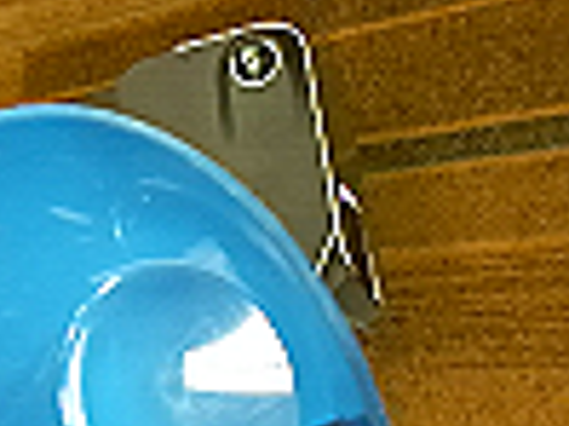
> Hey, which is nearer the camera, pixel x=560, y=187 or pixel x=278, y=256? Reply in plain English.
For pixel x=560, y=187 versus pixel x=278, y=256, closer to the camera is pixel x=278, y=256.
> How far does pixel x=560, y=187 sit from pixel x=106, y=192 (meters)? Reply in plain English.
Measured in 3D, the distance from pixel x=106, y=192 to pixel x=560, y=187 is 0.685 m.
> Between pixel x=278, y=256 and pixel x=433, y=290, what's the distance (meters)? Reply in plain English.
Taking depth into account, pixel x=278, y=256 and pixel x=433, y=290 are 0.620 m apart.
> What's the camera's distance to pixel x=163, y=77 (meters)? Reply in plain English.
The picture puts pixel x=163, y=77 at a depth of 0.698 m.
